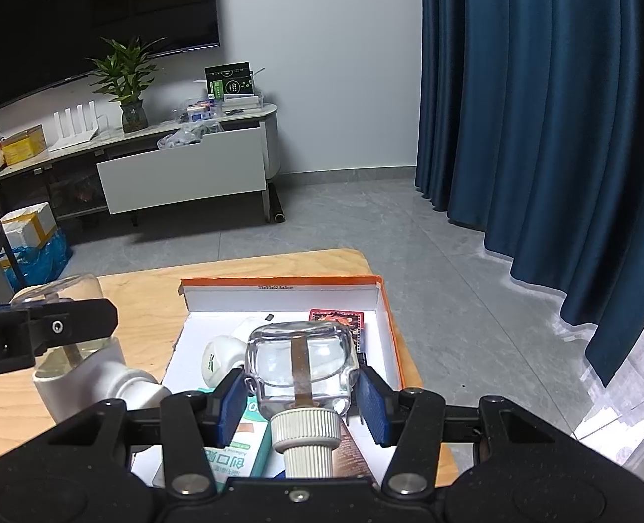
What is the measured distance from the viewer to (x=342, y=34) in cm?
144.0

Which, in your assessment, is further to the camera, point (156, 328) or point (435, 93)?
point (435, 93)

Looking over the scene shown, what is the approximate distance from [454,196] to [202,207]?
110.3 centimetres

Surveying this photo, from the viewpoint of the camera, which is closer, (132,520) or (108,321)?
(132,520)

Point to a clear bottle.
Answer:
[301, 361]

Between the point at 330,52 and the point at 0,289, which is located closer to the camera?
the point at 0,289

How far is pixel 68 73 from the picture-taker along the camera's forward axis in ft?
3.940

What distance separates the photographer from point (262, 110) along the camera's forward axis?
1373mm

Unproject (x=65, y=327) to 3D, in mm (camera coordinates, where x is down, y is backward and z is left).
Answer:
(25, -123, 104)

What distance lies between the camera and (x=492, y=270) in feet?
3.873

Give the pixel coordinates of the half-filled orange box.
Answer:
(389, 332)

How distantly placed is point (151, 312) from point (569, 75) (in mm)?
1094

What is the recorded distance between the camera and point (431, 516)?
0.046 metres

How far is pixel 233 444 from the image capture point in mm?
247

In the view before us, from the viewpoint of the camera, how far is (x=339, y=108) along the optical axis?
1.646 meters

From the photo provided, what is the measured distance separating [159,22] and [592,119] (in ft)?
5.193

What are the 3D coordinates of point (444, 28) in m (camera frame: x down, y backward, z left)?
(-0.935, -1.209, -0.498)

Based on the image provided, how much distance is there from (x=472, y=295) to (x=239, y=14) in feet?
4.774

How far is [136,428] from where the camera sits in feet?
0.254
